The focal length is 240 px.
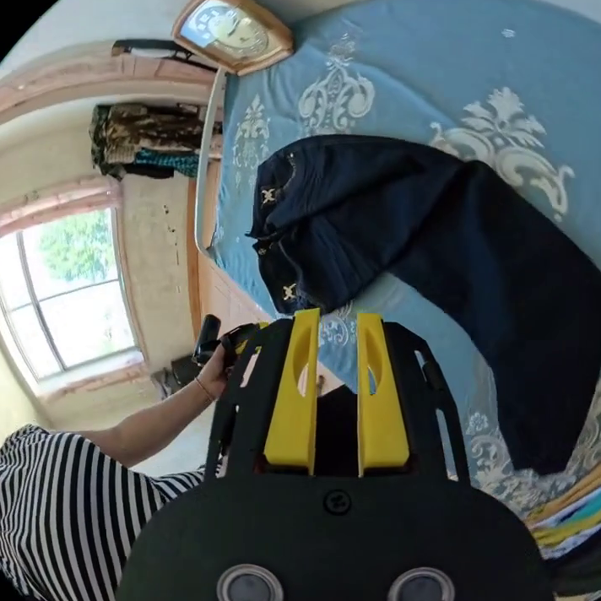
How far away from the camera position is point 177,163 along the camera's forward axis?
1.599 m

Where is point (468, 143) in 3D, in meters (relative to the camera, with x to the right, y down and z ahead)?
(0.195, -0.201, 0.210)

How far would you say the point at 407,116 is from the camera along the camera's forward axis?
26.0cm

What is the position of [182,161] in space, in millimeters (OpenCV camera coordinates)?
(-935, -1069, 1595)

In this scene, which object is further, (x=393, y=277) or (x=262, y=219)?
(x=262, y=219)

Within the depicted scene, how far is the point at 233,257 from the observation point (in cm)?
73.0

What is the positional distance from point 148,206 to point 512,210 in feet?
8.655

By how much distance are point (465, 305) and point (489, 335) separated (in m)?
0.048

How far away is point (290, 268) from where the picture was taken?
50.0 cm

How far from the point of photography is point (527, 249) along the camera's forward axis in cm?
18.1

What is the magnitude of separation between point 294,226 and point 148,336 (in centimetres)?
313.7

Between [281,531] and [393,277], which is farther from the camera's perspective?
[393,277]

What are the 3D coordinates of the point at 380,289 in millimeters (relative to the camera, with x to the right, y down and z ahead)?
(122, -19, 354)

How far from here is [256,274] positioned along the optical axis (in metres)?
0.643

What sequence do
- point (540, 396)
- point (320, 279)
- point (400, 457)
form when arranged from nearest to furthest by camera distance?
point (400, 457)
point (540, 396)
point (320, 279)

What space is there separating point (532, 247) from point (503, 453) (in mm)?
293

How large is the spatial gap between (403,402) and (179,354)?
374.1 centimetres

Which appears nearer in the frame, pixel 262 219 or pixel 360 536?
pixel 360 536

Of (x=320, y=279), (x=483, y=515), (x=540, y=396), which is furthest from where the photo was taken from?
(x=320, y=279)

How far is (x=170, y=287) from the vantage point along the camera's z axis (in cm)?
264.9

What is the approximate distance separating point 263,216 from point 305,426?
51.3cm

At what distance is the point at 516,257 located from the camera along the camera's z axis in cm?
19.0

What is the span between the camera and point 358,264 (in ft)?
1.211
